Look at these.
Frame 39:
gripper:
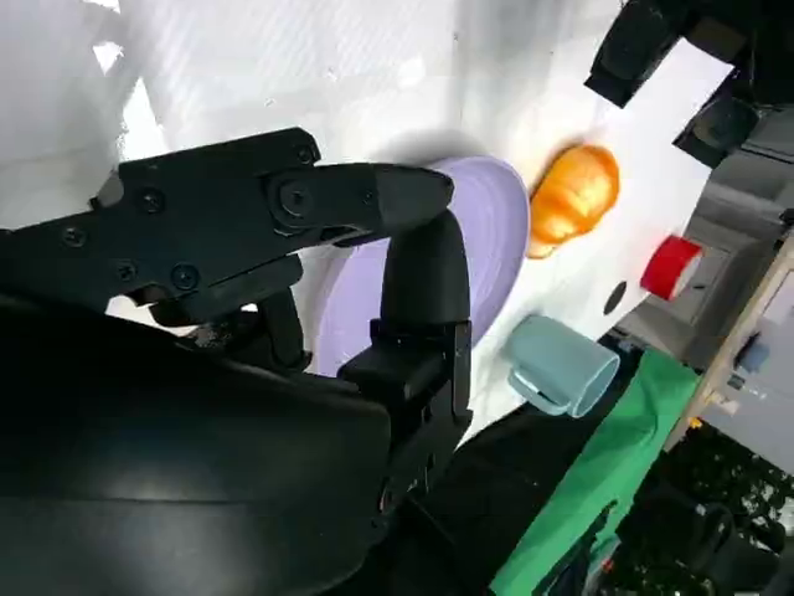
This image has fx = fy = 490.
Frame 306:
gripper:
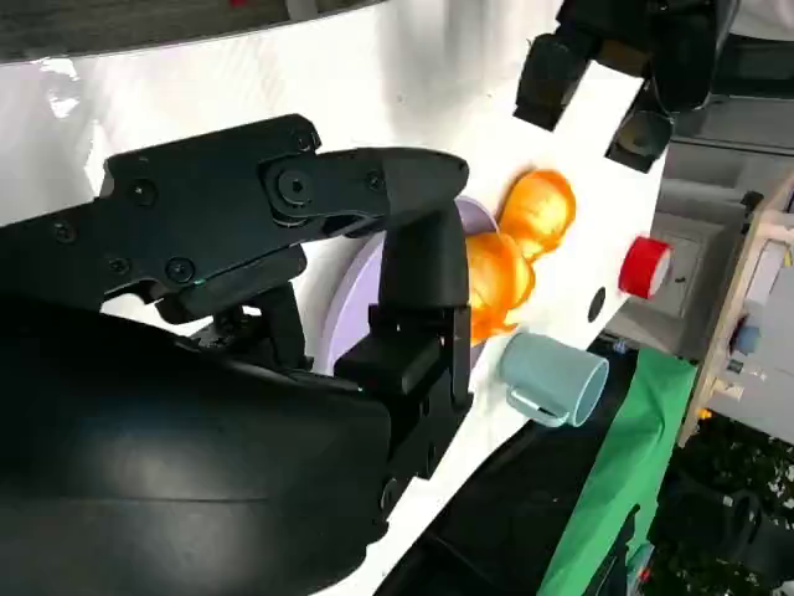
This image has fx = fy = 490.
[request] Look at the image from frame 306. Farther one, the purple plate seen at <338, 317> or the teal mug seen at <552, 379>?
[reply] the teal mug
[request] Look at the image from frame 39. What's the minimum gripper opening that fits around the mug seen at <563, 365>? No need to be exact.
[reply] 11cm
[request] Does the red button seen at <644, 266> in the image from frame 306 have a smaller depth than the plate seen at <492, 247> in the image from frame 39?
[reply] no
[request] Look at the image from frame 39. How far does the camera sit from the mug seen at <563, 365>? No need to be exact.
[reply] 48cm
